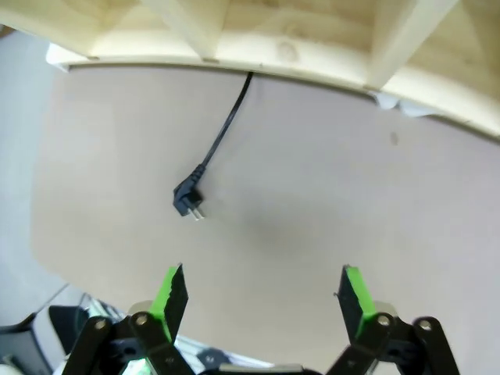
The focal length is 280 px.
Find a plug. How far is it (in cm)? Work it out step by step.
Location: (188, 198)
Edge pixels: (174, 192), (199, 192)
Apparent span = 199 − 174 = 25 px
Real span ≈ 3.4 cm
Depth = focal length × real span ÷ apparent span = 280 × 3.4 ÷ 25 = 38.1 cm
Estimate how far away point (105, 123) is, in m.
0.401
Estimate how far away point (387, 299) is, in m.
0.337
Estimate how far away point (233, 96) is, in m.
0.361
